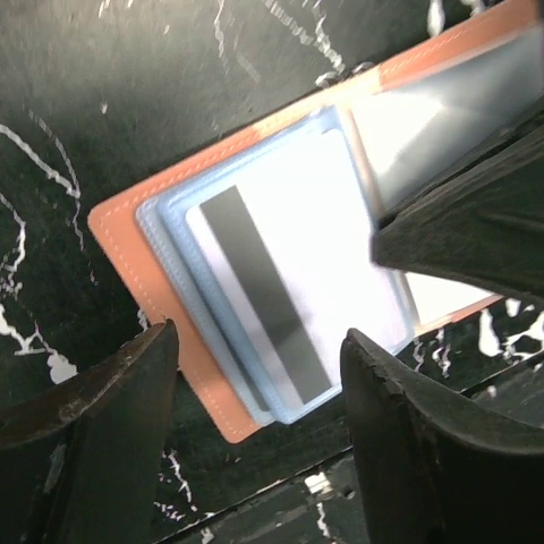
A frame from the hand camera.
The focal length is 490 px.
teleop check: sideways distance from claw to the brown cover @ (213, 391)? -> Something like 16 millimetres left.
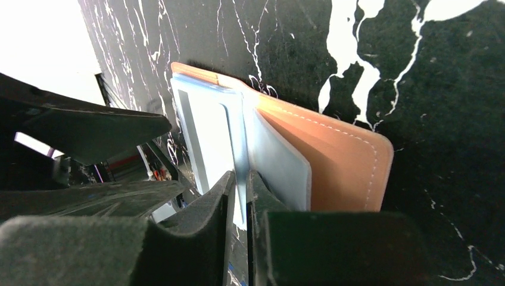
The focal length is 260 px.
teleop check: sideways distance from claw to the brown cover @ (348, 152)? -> Something like 39 millimetres right.
